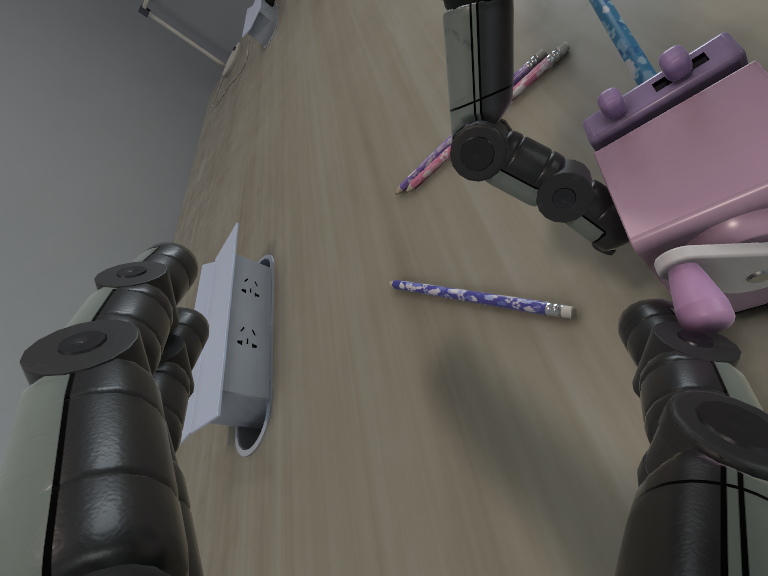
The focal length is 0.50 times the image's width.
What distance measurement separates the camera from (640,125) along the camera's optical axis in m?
0.138

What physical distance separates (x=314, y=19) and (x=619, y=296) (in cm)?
92.8

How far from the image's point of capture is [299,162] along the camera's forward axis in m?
0.614

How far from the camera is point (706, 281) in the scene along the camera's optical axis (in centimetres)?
10.2

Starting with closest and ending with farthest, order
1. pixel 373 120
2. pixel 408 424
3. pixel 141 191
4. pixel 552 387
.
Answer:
pixel 552 387 < pixel 408 424 < pixel 373 120 < pixel 141 191

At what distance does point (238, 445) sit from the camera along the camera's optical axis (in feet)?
1.431

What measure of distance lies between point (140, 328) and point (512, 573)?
19.8 centimetres

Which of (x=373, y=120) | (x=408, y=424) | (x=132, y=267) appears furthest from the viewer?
(x=373, y=120)

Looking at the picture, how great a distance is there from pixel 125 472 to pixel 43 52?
6.969 ft

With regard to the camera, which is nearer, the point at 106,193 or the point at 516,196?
the point at 516,196

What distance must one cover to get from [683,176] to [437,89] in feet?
1.030

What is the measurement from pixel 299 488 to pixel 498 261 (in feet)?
0.808

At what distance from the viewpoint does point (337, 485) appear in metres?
0.298

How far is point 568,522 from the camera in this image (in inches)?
6.96

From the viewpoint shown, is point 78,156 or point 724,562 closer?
point 724,562

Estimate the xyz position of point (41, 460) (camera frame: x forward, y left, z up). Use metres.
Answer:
(0.048, 0.042, -0.021)

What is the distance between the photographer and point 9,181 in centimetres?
112.5

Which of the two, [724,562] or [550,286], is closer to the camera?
[724,562]

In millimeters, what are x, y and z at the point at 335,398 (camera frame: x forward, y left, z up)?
(337, 41, -94)

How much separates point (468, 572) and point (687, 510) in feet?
0.605

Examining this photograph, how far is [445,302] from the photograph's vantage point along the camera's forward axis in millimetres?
279

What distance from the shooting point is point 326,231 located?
46.0 cm

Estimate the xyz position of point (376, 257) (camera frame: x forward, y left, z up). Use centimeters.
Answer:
(36.4, 0.7, 2.8)
